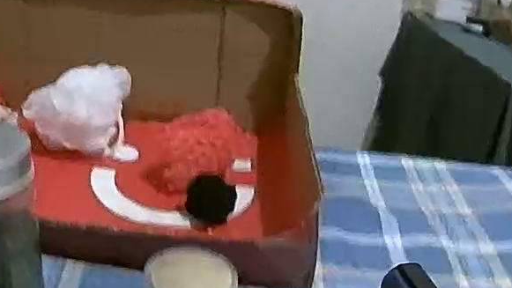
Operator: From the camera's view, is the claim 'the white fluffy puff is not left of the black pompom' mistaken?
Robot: yes
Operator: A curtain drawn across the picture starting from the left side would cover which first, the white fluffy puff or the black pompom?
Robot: the white fluffy puff
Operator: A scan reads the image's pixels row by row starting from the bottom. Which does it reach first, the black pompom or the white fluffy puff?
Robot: the black pompom
